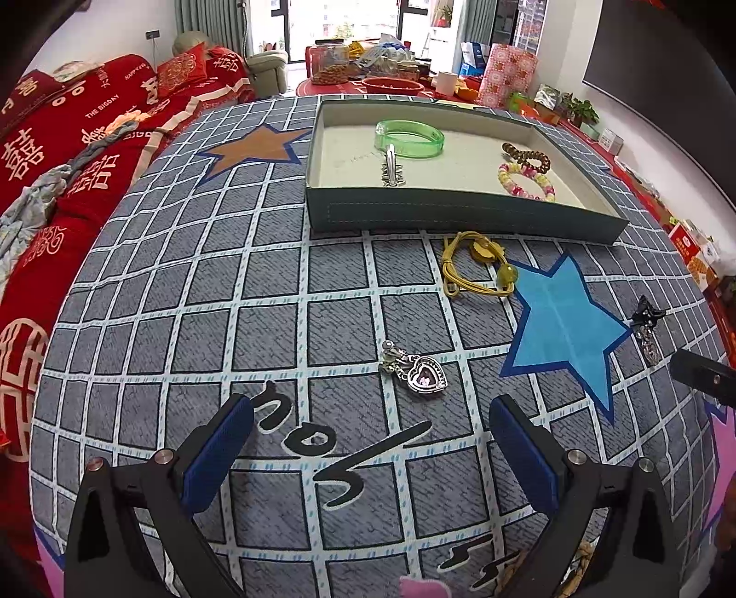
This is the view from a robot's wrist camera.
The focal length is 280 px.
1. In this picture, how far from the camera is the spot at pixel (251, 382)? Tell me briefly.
Somewhere near 12.5cm.
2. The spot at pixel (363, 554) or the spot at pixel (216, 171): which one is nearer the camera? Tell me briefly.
The spot at pixel (363, 554), I think.
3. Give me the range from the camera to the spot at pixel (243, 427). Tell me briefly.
Maybe 9.8cm.
